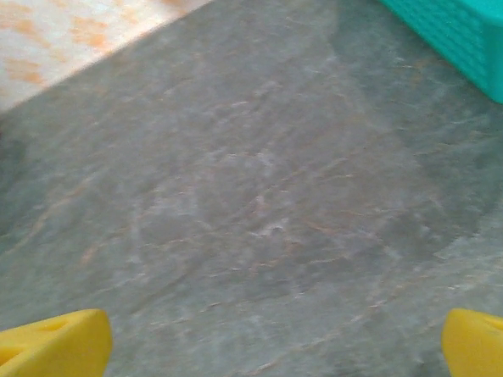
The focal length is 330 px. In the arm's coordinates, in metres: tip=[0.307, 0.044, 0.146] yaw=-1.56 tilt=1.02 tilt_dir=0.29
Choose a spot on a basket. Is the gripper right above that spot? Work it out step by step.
Basket: pixel (490, 38)
Going straight down, the gripper lands at: (366, 356)
Offset right in the image: about 0.099 m
Offset up in the image: about 0.146 m
Image right, in the arm's axes = (cos(yaw), sin(yaw)) = (cos(-1.56), sin(-1.56)) = (0.011, -1.000)
Image up, in the arm's axes = (-sin(yaw), cos(yaw)) = (1.000, 0.011)
Move = offset right * image right + offset up * image up = 0.099 * (0.011, -1.000) + 0.146 * (1.000, 0.011) = (0.147, -0.097) m
Goal = tip + move = (0.307, 0.044) + (0.147, -0.097) = (0.454, -0.053) m
Distance to move = sqrt(0.147^2 + (-0.097)^2) = 0.176 m
Lined up (within 0.02 m)? 0.176 >= 0.02, so no
